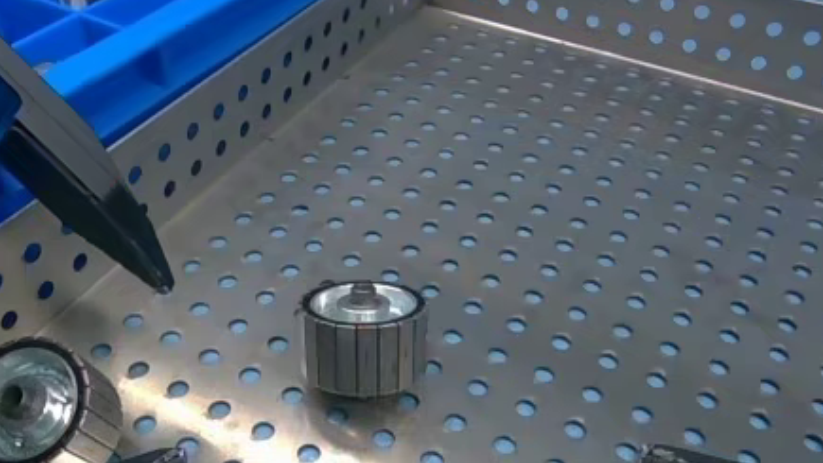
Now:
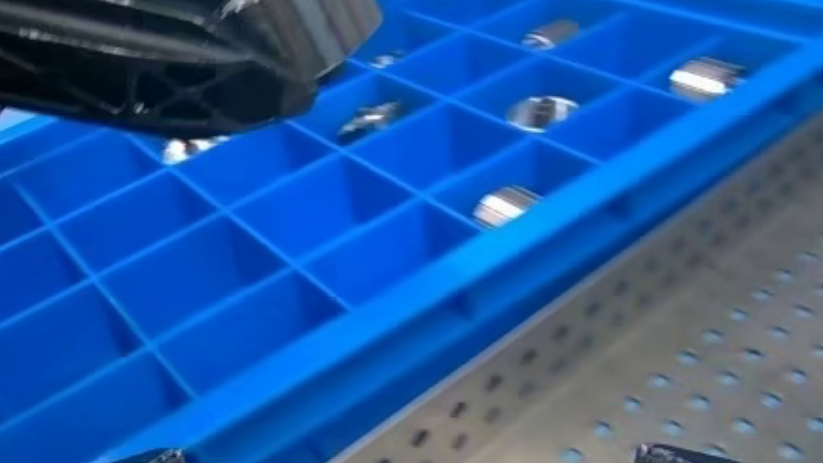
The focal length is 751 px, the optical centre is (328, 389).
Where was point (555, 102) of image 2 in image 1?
out of view
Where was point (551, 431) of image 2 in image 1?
[113, 304]
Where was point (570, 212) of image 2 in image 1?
[94, 73]
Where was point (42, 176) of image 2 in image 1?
out of view
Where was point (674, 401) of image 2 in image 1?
[231, 260]
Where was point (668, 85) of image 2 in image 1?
out of view
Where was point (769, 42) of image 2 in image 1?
out of view
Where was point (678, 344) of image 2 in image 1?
[235, 209]
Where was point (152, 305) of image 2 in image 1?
out of view
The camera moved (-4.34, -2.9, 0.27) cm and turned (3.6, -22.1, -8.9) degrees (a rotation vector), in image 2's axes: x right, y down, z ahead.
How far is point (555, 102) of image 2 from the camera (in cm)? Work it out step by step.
Match in image 1: out of view, so can't triangulate
Estimated depth ≈ 34.2 cm
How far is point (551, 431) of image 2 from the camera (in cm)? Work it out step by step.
Match in image 1: (113, 304)
Lens distortion: small
Corrected for the turn = (113, 304) rotated by (-3.6, 22.1, 8.9) degrees = (419, 345)
Disparity in x = 419 - 551 = -132 px
Pixels from centre = 419 - 328 = 91 px
Depth = (focal length · move right - pixels from centre · move ahead) / disparity = (751 · (-4.34) - 91 · 0.27) / (-132) = (-3259.34 - 24.57) / (-132) = -3283.91 / (-132) = 24.9 cm
